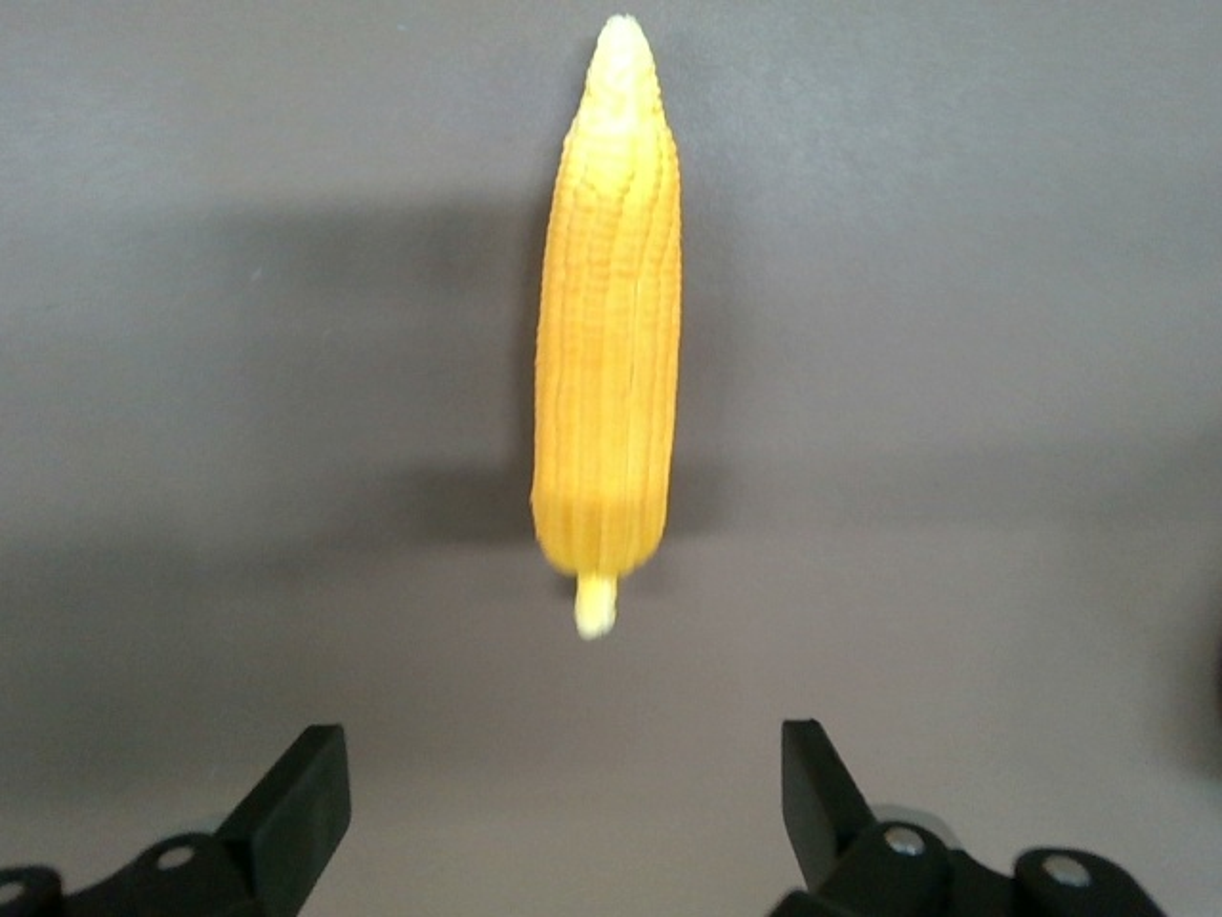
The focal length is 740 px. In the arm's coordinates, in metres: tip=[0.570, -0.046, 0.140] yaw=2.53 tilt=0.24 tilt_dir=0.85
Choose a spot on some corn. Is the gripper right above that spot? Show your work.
Corn: at (611, 325)
Spot straight below the gripper: (588, 534)
Offset right in the picture ≈ 0.008 m
Offset up in the picture ≈ 0.072 m
Picture right, in the arm's axes = (cos(yaw), sin(yaw)) = (cos(2.53), sin(2.53)) = (-0.819, 0.574)
Picture up, in the arm's axes = (-sin(yaw), cos(yaw)) = (-0.574, -0.819)
Move = offset right × picture right + offset up × picture up = 0.008 × (-0.819, 0.574) + 0.072 × (-0.574, -0.819) = (-0.048, -0.054) m
Target = tip + move = (0.570, -0.046) + (-0.048, -0.054) = (0.522, -0.100) m
Length of the move = √((-0.048)² + (-0.054)²) = 0.072 m
Lined up (within 0.02 m)? 0.072 ≥ 0.02, so no
